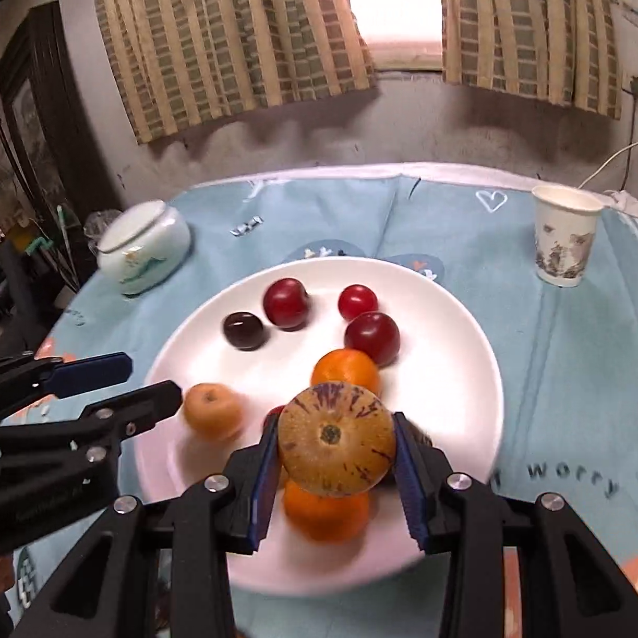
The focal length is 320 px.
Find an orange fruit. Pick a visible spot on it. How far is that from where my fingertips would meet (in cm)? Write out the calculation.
Where the fingertips would meet: pixel (341, 429), depth ≈ 12.9 cm
Orange fruit: pixel (349, 365), depth ≈ 18.7 cm
Forward = object depth - fingertip depth = 18.7 - 12.9 = 5.8 cm
Right of the fingertips ≈ 0.5 cm
Down from the fingertips ≈ -2.2 cm
Distance = √(forward² + right² + down²) = √(5.8² + 0.5² + (-2.2)²) = 6.2 cm
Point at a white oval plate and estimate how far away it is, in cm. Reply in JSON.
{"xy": [445, 382], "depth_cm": 20.7}
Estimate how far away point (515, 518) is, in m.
0.061
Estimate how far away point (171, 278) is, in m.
0.363
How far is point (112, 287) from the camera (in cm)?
38.6
